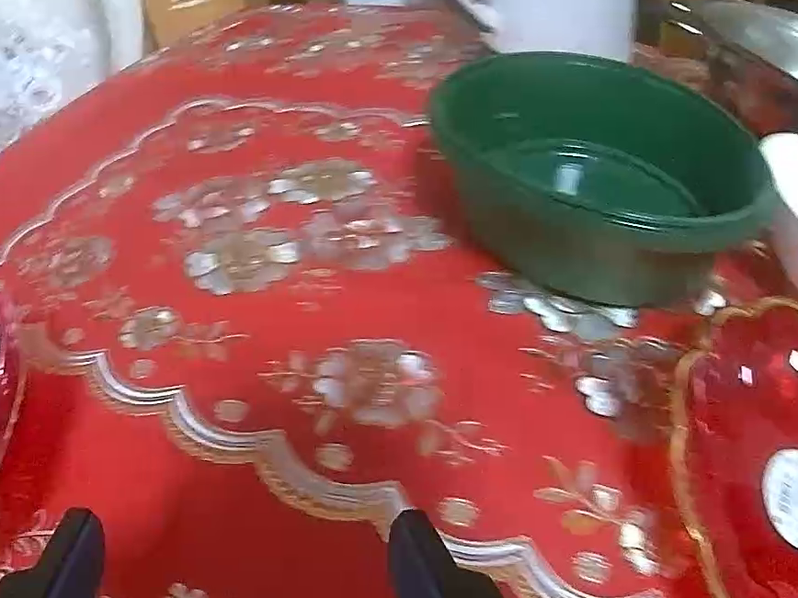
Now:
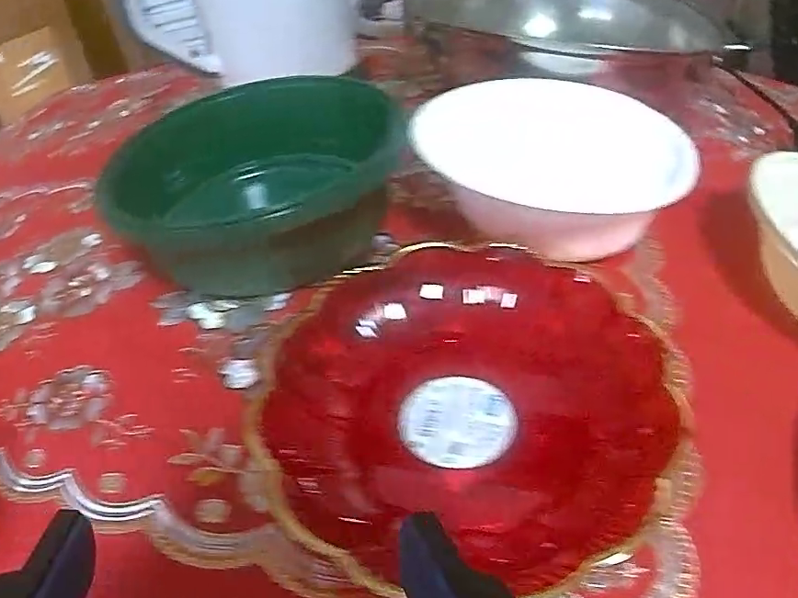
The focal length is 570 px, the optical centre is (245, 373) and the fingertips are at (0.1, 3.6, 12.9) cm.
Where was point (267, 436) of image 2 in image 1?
[692, 492]
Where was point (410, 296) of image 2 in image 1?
[780, 357]
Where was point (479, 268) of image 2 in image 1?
out of view
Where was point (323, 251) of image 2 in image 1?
[676, 275]
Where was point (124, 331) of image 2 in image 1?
[440, 305]
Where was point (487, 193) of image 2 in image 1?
out of view
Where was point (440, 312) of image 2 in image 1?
out of view
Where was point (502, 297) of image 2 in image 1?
out of view
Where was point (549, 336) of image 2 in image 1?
out of view
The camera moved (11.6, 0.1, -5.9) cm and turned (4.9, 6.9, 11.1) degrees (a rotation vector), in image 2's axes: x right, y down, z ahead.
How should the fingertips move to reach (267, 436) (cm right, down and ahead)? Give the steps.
Same point in image 1: (692, 492)
Lens distortion: too large to triangulate
Depth ≈ 19.8 cm
Right of the camera = (x - centre x) × depth / focal length = (267 - 245) × 19.8 / 570 = 0.8 cm
Down from the camera = (y - centre y) × depth / focal length = (436 - 373) × 19.8 / 570 = 2.2 cm
From the fingertips = (right, down, depth) - fingertips = (0.8, 2.2, 19.8) - (0.1, 3.6, 12.9) = (0.7, -1.4, 6.9) cm
Between the fingers? no
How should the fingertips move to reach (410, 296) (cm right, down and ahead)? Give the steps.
Same point in image 1: (780, 357)
Lens distortion: too large to triangulate
Depth ≈ 23.4 cm
Right of the camera ≈ 7.0 cm
Down from the camera ≈ -3.3 cm
From the fingertips = (right, down, depth) - fingertips = (7.0, -3.3, 23.4) - (0.1, 3.6, 12.9) = (6.9, -6.9, 10.5) cm
Between the fingers? no
